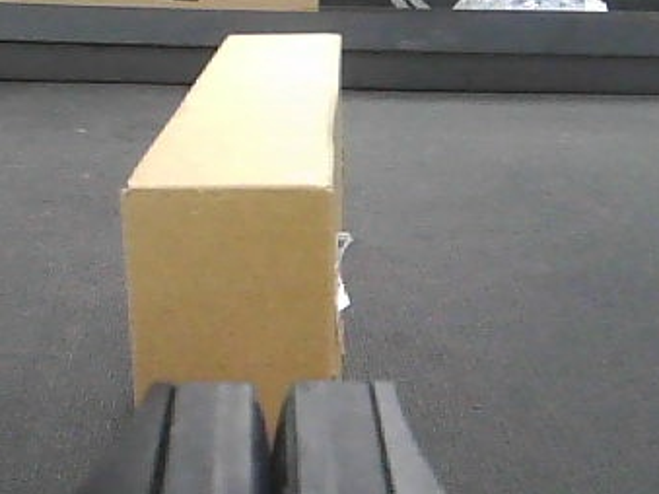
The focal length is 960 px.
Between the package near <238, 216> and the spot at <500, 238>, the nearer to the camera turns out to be the package near <238, 216>.
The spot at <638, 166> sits 80.4 cm from the camera.
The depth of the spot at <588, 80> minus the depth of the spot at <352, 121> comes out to 13.6 cm.
